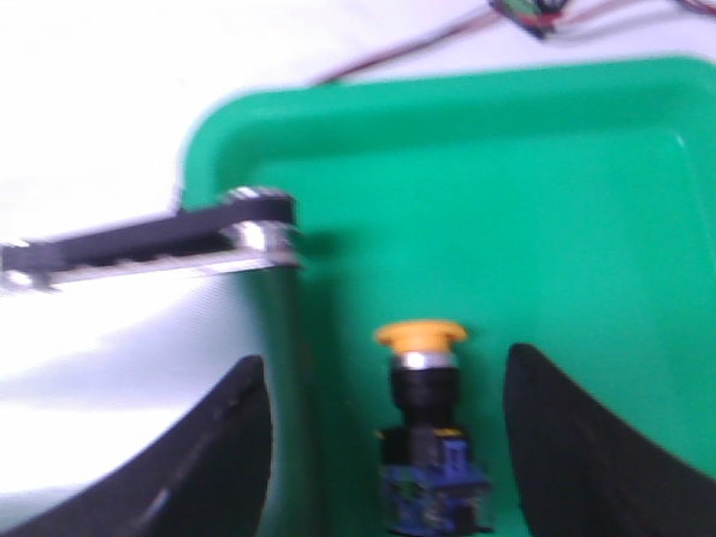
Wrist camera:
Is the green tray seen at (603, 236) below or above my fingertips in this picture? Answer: above
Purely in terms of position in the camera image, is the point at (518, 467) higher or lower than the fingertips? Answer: lower
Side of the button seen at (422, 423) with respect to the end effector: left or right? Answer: right
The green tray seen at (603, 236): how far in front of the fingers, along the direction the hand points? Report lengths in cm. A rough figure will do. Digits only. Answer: 17
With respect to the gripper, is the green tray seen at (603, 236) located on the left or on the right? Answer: right
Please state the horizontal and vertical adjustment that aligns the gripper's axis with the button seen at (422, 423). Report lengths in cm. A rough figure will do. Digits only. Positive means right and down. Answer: [1, 8]
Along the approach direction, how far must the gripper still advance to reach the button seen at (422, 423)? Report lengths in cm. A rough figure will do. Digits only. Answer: 9
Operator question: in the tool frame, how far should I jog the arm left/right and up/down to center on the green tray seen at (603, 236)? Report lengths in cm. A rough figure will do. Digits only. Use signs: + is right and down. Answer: [10, 3]
